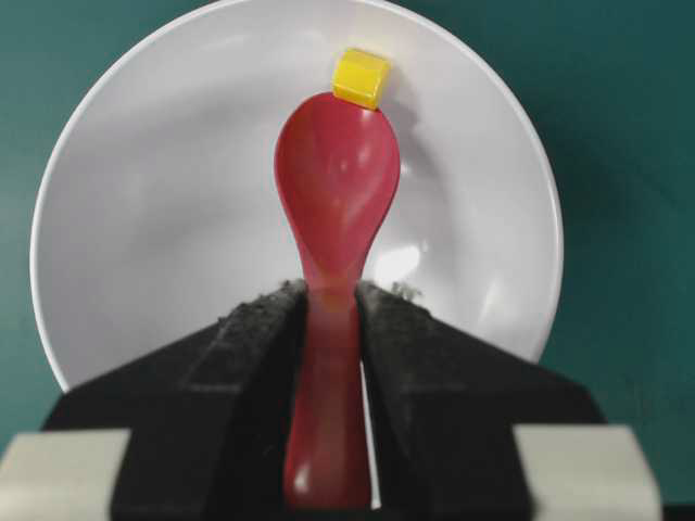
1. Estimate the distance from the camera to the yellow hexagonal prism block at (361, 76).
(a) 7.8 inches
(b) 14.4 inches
a
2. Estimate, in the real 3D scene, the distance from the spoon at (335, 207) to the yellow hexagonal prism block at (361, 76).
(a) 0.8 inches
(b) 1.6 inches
b
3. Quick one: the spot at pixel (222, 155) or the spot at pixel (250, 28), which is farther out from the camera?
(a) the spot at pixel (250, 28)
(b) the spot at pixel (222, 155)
b
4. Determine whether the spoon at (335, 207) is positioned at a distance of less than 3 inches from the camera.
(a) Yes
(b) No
b
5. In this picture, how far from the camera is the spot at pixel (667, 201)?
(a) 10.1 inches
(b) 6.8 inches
a
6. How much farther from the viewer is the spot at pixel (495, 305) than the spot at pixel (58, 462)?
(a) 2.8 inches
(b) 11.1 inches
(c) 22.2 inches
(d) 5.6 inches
d
